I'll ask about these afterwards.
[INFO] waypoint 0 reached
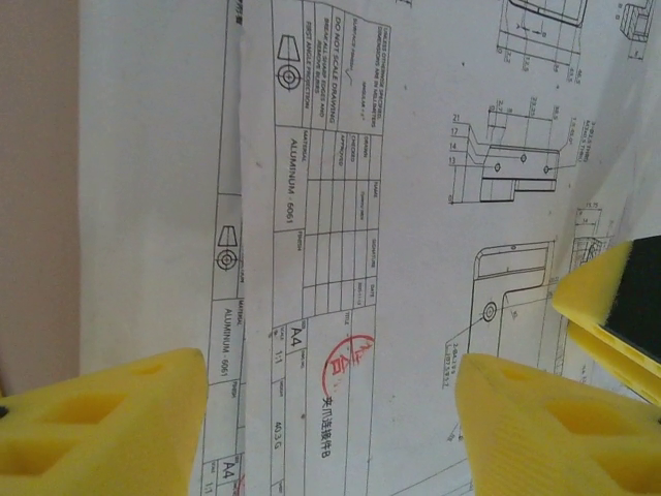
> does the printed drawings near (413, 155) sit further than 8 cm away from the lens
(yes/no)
yes
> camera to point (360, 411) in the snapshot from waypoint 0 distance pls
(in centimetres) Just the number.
14.2
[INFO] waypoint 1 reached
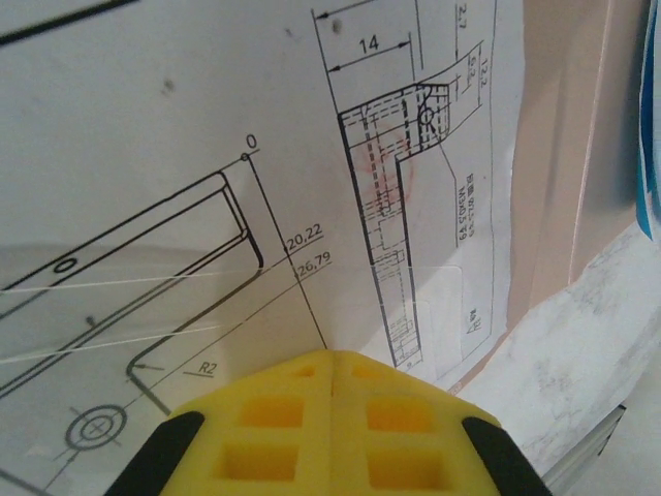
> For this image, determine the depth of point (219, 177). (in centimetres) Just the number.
6.1
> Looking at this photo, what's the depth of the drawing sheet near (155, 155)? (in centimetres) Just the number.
5.4
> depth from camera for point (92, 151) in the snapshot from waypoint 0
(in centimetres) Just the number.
8.9
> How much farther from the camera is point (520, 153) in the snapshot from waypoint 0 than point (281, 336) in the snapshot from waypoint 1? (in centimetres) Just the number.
7.7
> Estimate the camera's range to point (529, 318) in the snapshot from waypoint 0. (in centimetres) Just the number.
18.2
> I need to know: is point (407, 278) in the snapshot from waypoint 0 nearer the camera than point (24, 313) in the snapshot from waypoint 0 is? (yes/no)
no
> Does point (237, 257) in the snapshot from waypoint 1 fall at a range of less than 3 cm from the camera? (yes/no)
no
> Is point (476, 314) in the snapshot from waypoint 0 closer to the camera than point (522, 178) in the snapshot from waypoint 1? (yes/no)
no
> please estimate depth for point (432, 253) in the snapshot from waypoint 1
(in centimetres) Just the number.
10.2
